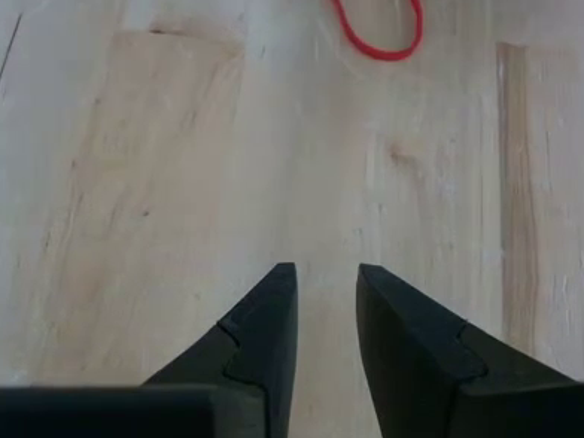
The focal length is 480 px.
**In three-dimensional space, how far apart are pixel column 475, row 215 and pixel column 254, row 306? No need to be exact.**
10 centimetres

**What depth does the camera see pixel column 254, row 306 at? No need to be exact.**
8 centimetres

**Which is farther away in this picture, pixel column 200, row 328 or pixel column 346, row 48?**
pixel column 346, row 48

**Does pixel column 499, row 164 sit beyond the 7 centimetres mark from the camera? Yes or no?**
yes

